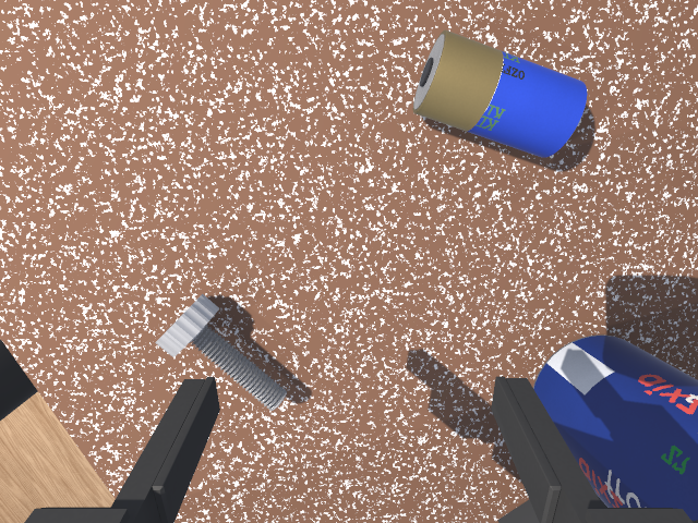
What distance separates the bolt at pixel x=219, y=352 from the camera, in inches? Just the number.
7.5
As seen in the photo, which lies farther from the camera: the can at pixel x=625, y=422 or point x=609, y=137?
point x=609, y=137
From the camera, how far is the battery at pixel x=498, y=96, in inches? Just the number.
6.4
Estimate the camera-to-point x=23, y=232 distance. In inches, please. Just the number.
7.6
